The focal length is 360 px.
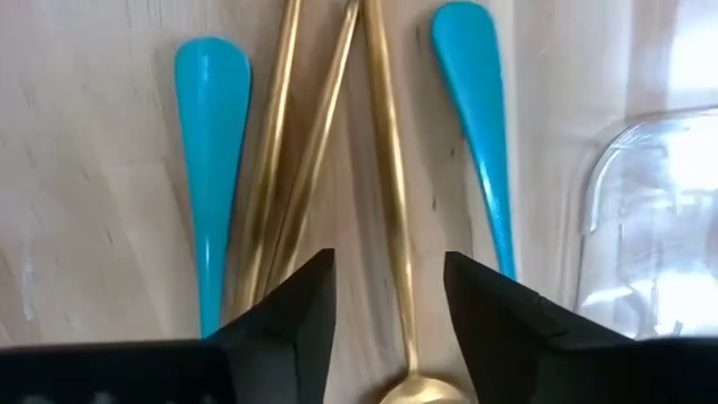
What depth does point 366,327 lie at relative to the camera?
140 millimetres

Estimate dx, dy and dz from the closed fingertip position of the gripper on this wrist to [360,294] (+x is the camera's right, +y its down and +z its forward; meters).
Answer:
(-0.013, 0.017, 0.027)

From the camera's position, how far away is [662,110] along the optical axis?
0.453 feet

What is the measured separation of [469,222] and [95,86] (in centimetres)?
12.7

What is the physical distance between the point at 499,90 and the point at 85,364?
12.3 cm

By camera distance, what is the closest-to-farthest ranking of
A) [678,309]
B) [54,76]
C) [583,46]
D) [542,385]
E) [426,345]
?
[542,385]
[54,76]
[583,46]
[426,345]
[678,309]

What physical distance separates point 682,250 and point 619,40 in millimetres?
99

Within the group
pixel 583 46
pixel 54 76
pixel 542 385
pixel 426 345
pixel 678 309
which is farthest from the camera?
pixel 678 309

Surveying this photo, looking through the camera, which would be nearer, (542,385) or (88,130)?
(542,385)

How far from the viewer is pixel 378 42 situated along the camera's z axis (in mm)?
110

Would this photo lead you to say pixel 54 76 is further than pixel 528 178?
No

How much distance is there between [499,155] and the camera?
125 mm

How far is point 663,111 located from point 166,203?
0.183 meters

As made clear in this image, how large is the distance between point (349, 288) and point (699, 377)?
0.107 meters

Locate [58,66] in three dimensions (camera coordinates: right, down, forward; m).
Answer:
(-0.086, -0.037, 0.100)

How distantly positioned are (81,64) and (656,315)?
0.799 feet

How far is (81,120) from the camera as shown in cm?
10.4

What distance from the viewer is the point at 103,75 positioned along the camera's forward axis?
0.102 metres

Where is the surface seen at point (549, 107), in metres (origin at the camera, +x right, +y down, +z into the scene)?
(0.066, -0.034, 0.129)

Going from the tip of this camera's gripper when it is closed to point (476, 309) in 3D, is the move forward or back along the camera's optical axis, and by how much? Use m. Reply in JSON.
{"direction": "back", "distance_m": 0.026}

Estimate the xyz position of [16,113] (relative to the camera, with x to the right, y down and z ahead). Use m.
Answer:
(-0.099, -0.024, 0.101)

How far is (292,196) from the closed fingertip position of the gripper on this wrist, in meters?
0.041

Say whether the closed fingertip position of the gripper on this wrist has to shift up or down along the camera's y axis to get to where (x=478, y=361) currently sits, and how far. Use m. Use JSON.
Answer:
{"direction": "down", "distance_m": 0.019}

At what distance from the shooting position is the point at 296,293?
0.074m

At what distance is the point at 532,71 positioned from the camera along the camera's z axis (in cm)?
12.5

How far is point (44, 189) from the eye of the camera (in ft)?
0.353

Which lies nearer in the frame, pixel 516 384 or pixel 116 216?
pixel 516 384
